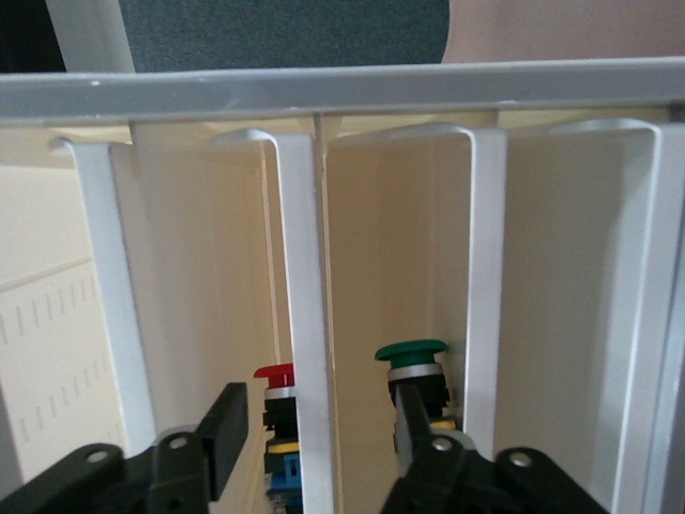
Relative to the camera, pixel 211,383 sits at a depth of 0.205 metres.
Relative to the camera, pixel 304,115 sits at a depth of 0.133 metres.
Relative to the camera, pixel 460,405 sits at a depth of 0.180 metres.
